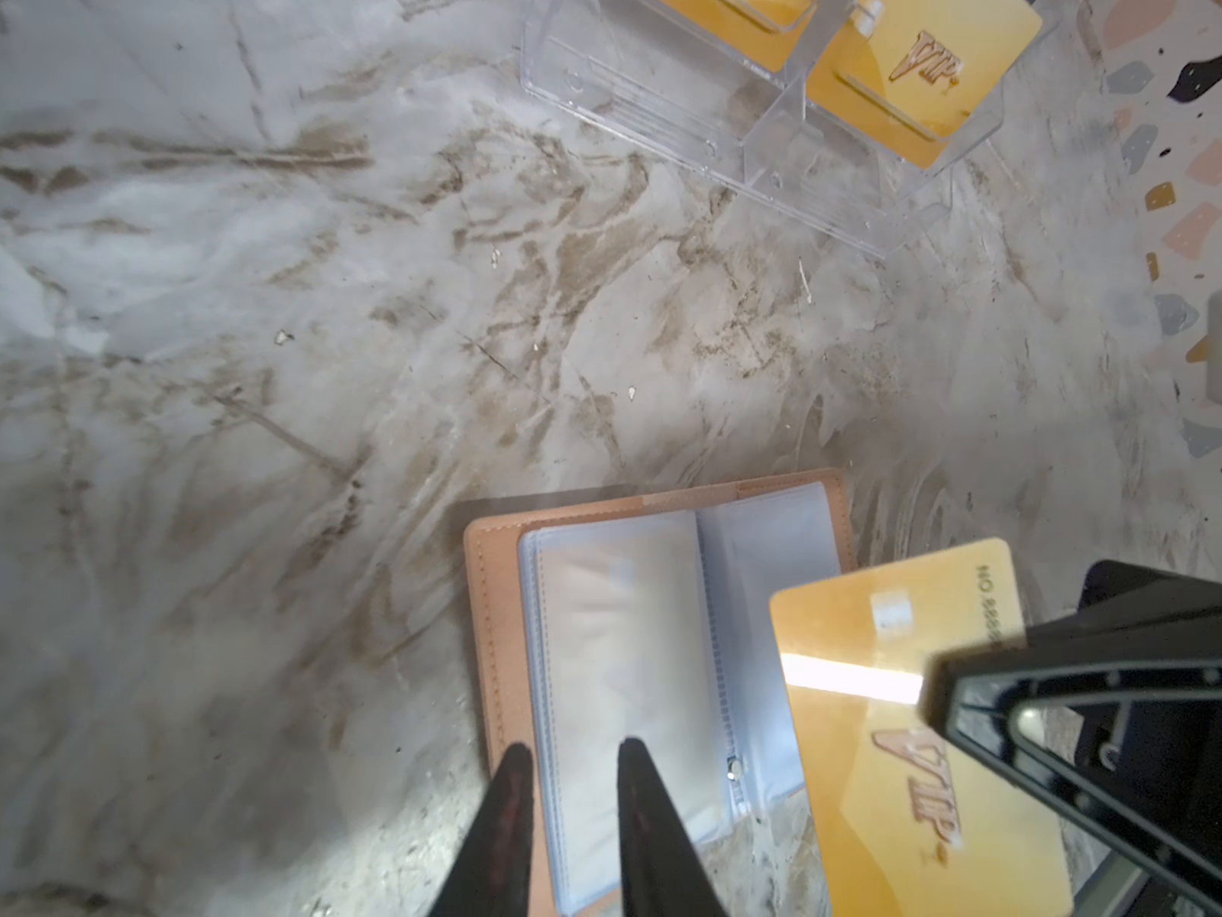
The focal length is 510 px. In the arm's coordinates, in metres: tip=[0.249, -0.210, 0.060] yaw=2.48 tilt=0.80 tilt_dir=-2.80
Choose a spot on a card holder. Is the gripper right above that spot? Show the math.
Card holder: at (493, 635)
Where the gripper would land: (493, 715)
Offset right in the image ~ -0.001 m
Offset up in the image ~ 0.019 m
Image right, in the arm's axes = (cos(yaw), sin(yaw)) = (cos(2.48), sin(2.48)) = (-0.789, 0.614)
Image up, in the arm's axes = (-sin(yaw), cos(yaw)) = (-0.614, -0.789)
Move = offset right * image right + offset up * image up = -0.001 * (-0.789, 0.614) + 0.019 * (-0.614, -0.789) = (-0.011, -0.016) m
Target = tip + move = (0.249, -0.210) + (-0.011, -0.016) = (0.238, -0.226) m
Length of the move = sqrt((-0.011)**2 + (-0.016)**2) = 0.019 m
Lined up (within 0.02 m)? 0.019 < 0.02, so yes
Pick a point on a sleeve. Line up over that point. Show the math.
Sleeve: at (613, 635)
Where the gripper would land: (493, 715)
Offset right in the image ~ 0.035 m
Offset up in the image ~ 0.017 m
Image right, in the arm's axes = (cos(yaw), sin(yaw)) = (cos(2.48), sin(2.48)) = (-0.789, 0.614)
Image up, in the arm's axes = (-sin(yaw), cos(yaw)) = (-0.614, -0.789)
Move = offset right * image right + offset up * image up = 0.035 * (-0.789, 0.614) + 0.017 * (-0.614, -0.789) = (-0.038, 0.008) m
Target = tip + move = (0.249, -0.210) + (-0.038, 0.008) = (0.211, -0.202) m
Length of the move = sqrt((-0.038)**2 + 0.008**2) = 0.039 m
Lined up before the move (within 0.02 m)? 0.039 >= 0.02, so no
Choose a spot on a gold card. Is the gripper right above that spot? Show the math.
Gold card: at (883, 635)
Where the gripper would land: (493, 715)
Offset right in the image ~ 0.070 m
Offset up in the image ~ 0.020 m
Image right, in the arm's axes = (cos(yaw), sin(yaw)) = (cos(2.48), sin(2.48)) = (-0.789, 0.614)
Image up, in the arm's axes = (-sin(yaw), cos(yaw)) = (-0.614, -0.789)
Move = offset right * image right + offset up * image up = 0.070 * (-0.789, 0.614) + 0.020 * (-0.614, -0.789) = (-0.068, 0.027) m
Target = tip + move = (0.249, -0.210) + (-0.068, 0.027) = (0.181, -0.183) m
Length of the move = sqrt((-0.068)**2 + 0.027**2) = 0.073 m
Lined up (within 0.02 m)? 0.073 >= 0.02, so no
